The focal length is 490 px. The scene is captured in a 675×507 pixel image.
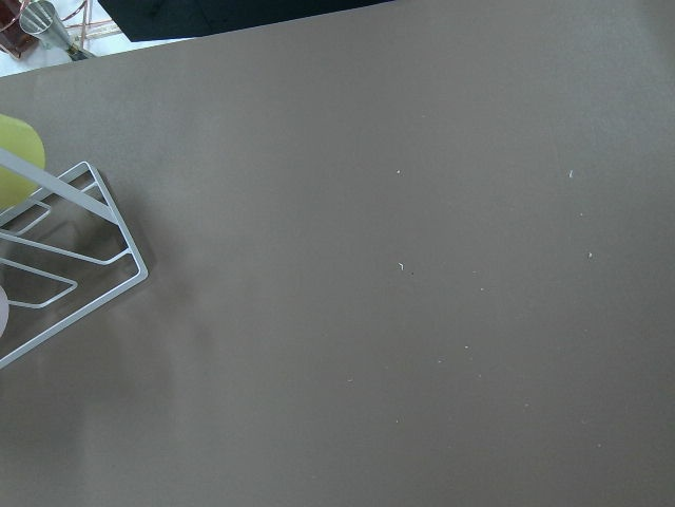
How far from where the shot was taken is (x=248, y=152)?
0.462 metres

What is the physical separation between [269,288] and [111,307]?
14.7 cm

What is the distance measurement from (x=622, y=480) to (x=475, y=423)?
11.3cm

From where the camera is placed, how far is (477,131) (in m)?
0.439

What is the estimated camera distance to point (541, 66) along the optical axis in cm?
44.4

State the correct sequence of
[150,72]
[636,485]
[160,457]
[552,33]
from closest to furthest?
[636,485], [160,457], [552,33], [150,72]

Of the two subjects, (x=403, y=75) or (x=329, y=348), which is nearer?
(x=329, y=348)

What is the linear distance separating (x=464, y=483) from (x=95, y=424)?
12.28 inches

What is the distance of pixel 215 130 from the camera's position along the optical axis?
18.54 inches

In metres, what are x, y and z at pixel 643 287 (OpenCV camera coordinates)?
(0.245, 0.025, 0.392)

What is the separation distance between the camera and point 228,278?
0.437 meters

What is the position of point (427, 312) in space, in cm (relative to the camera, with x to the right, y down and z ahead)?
(7.5, 4.6, 40.9)

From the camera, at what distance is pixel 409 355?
0.403 metres

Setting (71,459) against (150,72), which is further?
(150,72)

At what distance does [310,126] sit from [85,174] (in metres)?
0.223

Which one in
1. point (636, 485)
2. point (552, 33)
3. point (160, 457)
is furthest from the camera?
point (552, 33)

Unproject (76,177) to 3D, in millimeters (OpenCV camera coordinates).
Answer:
(-254, -76, 475)

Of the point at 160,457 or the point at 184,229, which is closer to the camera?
the point at 160,457

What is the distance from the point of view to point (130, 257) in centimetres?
45.1

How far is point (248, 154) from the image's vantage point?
1.513ft

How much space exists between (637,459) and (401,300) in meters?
0.212

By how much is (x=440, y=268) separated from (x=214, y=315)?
0.656ft

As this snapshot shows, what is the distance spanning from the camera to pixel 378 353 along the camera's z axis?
0.407m
